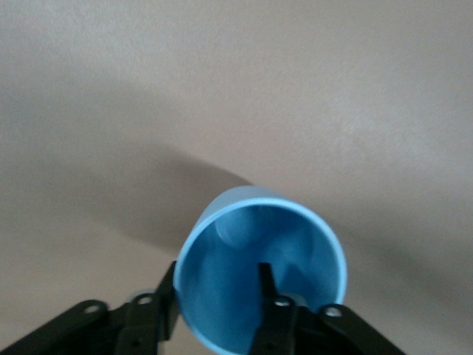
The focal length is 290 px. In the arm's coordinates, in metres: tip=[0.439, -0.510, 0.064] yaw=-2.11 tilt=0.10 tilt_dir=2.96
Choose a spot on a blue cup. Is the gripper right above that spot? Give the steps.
Blue cup: pixel (233, 285)
Going straight down, the gripper lands at: (221, 272)
Gap right in the picture: about 0.007 m
Gap up in the picture: about -0.008 m
Picture right, in the arm's axes = (cos(yaw), sin(yaw)) = (cos(-2.11), sin(-2.11)) = (-0.513, -0.858)
Picture up, in the arm's axes = (-sin(yaw), cos(yaw)) = (0.858, -0.513)
Move = gap right * picture right + gap up * picture up = 0.007 * (-0.513, -0.858) + (-0.008) * (0.858, -0.513) = (-0.010, -0.002) m
Target = tip + move = (0.439, -0.510) + (-0.010, -0.002) = (0.429, -0.512) m
Distance to move = sqrt((-0.010)^2 + (-0.002)^2) = 0.010 m
Lined up (within 0.02 m)? 0.010 < 0.02, so yes
